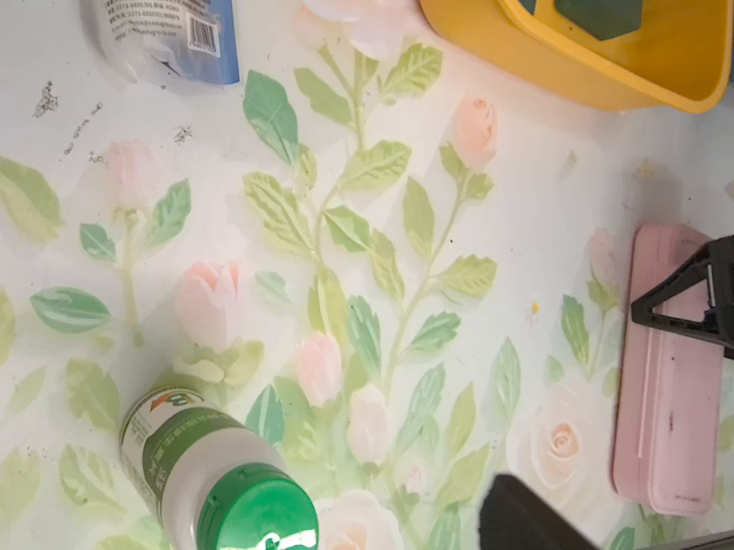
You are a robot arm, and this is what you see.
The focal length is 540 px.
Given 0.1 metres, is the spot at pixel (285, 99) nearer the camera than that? nope
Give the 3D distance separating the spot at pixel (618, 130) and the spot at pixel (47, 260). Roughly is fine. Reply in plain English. roughly 0.46 metres
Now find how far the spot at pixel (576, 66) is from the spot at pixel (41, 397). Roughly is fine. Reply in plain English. I'd say 0.35 metres.
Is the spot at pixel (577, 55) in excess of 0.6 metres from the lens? nope
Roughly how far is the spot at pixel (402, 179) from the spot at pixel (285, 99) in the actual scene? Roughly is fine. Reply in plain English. Estimated: 0.10 metres.
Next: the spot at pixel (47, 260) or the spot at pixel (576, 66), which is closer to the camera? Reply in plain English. The spot at pixel (47, 260) is the nearer one.
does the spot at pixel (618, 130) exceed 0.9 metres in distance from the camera nope
